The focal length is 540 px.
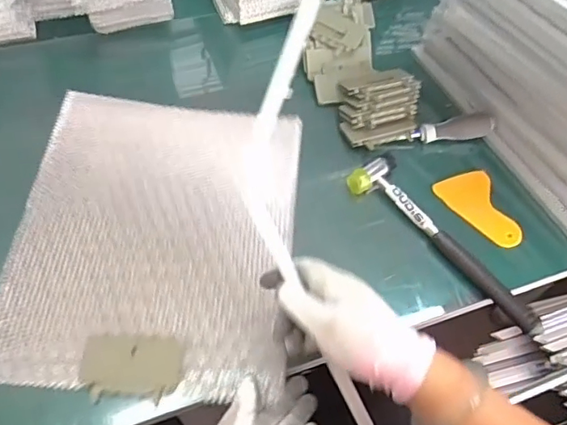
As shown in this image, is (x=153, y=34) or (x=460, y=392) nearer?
(x=460, y=392)

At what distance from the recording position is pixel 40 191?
1.890 feet

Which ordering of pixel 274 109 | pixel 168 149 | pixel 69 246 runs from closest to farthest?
pixel 274 109 < pixel 69 246 < pixel 168 149

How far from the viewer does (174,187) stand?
0.61 meters

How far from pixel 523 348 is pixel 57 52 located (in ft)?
2.36

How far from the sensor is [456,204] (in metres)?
0.61

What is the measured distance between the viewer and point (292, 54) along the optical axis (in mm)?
467

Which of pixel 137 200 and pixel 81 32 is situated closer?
pixel 137 200

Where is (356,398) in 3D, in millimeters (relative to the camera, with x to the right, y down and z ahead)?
(63, 161, 467)

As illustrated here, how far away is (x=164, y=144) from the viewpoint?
0.65 meters

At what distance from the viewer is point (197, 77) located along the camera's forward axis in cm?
113.9

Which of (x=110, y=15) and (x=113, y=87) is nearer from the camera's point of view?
(x=110, y=15)

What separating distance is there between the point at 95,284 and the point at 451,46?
502 mm

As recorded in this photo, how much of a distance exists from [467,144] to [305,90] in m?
0.22

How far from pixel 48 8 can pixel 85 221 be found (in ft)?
0.98

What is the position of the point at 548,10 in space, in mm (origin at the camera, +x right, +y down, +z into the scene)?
(243, -186, 496)

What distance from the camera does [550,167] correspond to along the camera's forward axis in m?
0.61

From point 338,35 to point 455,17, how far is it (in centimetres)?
14.5

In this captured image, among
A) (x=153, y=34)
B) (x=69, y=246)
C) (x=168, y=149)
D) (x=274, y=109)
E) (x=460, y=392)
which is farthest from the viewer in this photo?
(x=153, y=34)

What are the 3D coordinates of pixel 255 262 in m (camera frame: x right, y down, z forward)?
(-0.029, 0.052, 0.553)

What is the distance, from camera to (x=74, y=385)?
0.47 metres

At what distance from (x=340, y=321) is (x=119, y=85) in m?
0.51

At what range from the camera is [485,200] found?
613mm
